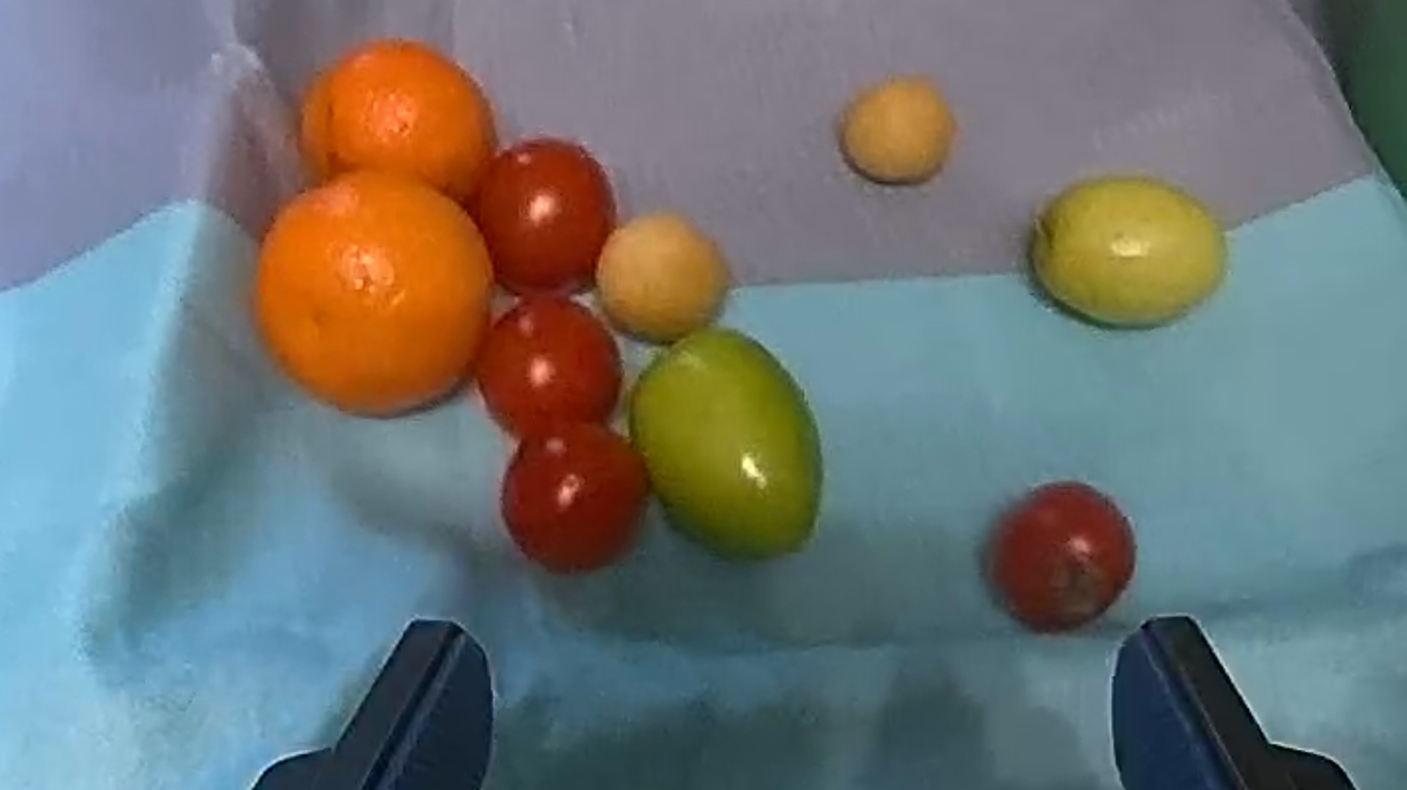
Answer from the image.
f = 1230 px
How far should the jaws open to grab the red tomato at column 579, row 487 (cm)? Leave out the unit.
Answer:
2.5
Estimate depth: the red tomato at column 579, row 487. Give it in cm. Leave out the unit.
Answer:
20.8
